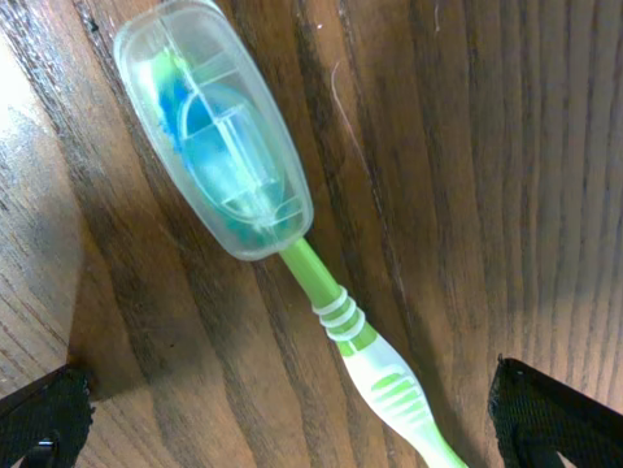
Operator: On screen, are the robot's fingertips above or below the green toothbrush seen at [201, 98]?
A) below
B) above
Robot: A)
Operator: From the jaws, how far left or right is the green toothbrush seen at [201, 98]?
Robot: 1.2 cm left
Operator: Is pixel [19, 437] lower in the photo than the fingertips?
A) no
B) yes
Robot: B)
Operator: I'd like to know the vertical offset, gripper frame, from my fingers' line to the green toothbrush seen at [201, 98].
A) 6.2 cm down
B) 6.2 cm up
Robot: B)
